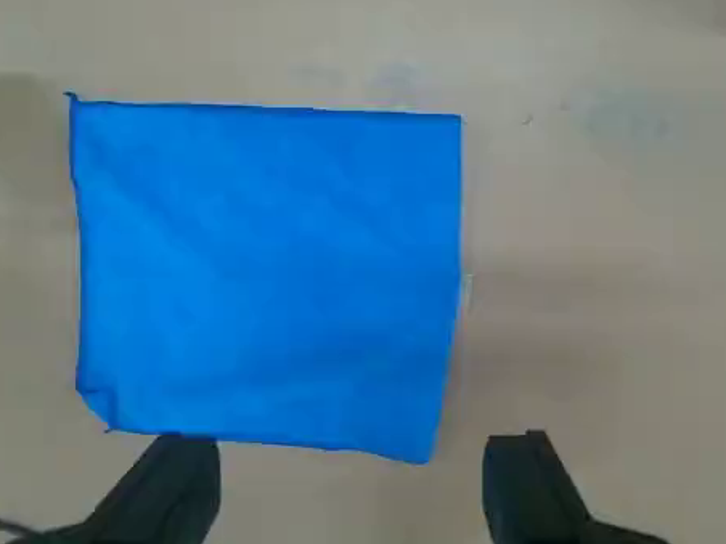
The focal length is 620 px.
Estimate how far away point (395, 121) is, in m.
0.588
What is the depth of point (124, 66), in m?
0.600
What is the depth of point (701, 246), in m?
0.594
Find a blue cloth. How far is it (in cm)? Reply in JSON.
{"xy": [270, 267], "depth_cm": 61.6}
